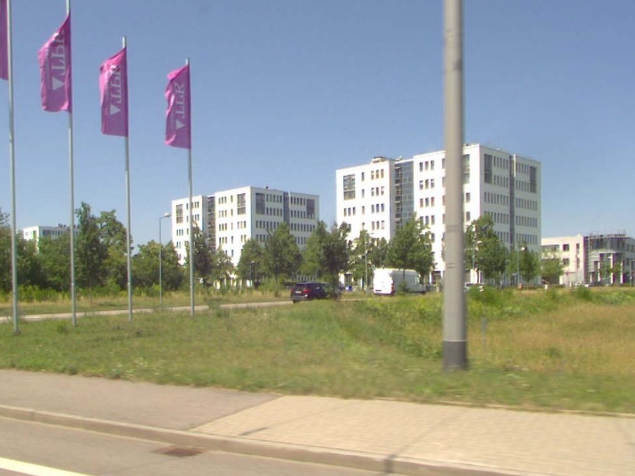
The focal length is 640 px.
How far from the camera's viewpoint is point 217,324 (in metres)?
23.6

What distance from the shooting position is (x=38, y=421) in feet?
25.3

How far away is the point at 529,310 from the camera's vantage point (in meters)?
57.0

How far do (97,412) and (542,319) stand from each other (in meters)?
49.1

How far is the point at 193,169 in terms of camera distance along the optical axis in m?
31.4

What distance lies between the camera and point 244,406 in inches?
323

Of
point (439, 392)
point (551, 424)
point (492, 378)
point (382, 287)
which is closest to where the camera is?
point (551, 424)

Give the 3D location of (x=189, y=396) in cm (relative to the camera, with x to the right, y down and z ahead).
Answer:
(-183, 217, 891)

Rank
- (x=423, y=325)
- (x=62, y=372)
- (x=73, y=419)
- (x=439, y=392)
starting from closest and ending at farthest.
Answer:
(x=73, y=419)
(x=439, y=392)
(x=62, y=372)
(x=423, y=325)

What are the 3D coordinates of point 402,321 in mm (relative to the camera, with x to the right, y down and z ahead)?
(5079, 4877, 39351)

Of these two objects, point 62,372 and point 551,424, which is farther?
point 62,372

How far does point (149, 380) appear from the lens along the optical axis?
33.6 ft

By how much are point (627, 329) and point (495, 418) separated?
4501cm

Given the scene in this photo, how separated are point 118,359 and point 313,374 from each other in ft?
15.7

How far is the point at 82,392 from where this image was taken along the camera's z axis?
30.6 feet

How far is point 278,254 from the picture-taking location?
2440 inches

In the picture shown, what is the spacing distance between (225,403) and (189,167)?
2370cm

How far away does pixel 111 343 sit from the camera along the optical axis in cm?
1772

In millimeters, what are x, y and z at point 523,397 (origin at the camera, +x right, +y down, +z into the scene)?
(2503, 1892, 7986)

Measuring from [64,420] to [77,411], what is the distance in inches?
13.3

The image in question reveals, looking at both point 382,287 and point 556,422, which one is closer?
point 556,422

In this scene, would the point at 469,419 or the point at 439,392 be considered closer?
the point at 469,419

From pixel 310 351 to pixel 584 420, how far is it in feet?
29.9
